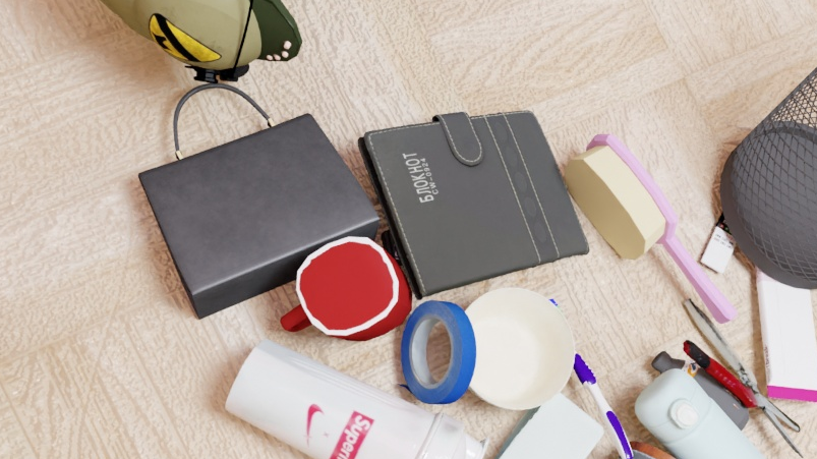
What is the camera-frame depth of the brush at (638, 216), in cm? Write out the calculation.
Opposite edges: (583, 152), (729, 322)
Physical span across the view ≈ 22.4 cm
Span in pixels = √((729 - 583)² + (322 - 152)²) = 224 px
Focal length ≈ 930 px
Distance from the camera = focal length · physical span / span in pixels = 930 · 22.4 / 224 = 93.0 cm
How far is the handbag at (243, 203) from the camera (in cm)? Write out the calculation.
Opposite edges: (170, 255), (356, 178)
Physical span across the view ≈ 18.4 cm
Span in pixels = √((356 - 170)² + (255 - 178)²) = 201 px
Distance from the camera = focal length · physical span / span in pixels = 930 · 18.4 / 201 = 85.1 cm
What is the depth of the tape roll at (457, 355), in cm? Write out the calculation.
Opposite edges: (438, 300), (438, 404)
Physical span across the view ≈ 9.4 cm
Span in pixels = 404 - 300 = 104 px
Distance from the camera = focal length · physical span / span in pixels = 930 · 9.4 / 104 = 84.1 cm
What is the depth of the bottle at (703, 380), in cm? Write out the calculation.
Opposite edges: (657, 354), (749, 418)
Physical span across the view ≈ 11.3 cm
Span in pixels = √((749 - 657)² + (418 - 354)²) = 112 px
Distance from the camera = focal length · physical span / span in pixels = 930 · 11.3 / 112 = 93.8 cm
